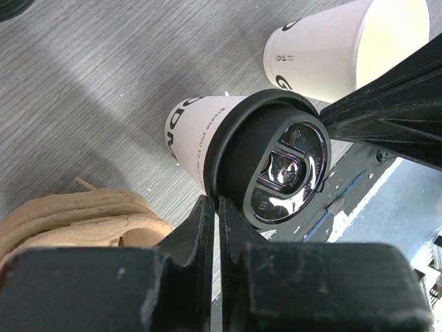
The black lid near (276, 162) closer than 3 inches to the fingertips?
Yes.
